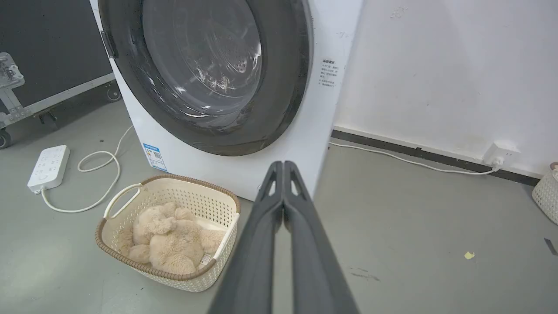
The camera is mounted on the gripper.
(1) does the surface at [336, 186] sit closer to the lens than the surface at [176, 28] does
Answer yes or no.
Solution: No
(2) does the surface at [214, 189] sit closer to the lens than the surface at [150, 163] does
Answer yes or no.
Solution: Yes
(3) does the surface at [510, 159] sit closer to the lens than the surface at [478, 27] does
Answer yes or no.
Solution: No
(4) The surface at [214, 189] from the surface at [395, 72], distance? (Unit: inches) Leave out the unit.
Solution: 30.4
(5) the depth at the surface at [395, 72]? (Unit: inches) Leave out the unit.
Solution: 31.5
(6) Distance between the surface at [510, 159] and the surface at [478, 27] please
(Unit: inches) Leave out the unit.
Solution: 21.6
